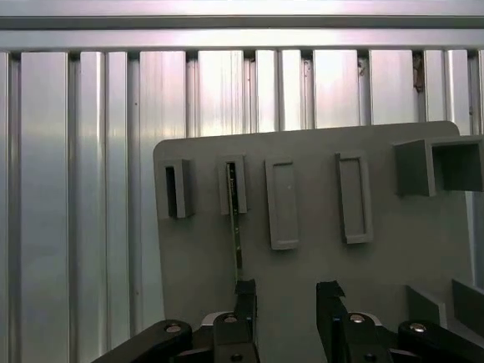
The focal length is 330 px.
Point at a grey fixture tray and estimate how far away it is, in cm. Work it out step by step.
Pixel: (321, 199)
Opposite edges: (161, 256), (467, 235)
Apparent size = √((467 - 161)² + (256 - 235)²) = 307 px
Physical size ≈ 20.5 cm
Distance from the camera = focal length × physical size / apparent size = 330 × 20.5 / 307 = 22.0 cm
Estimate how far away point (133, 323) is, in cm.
21.9
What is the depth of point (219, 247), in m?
0.214
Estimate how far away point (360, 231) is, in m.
0.209
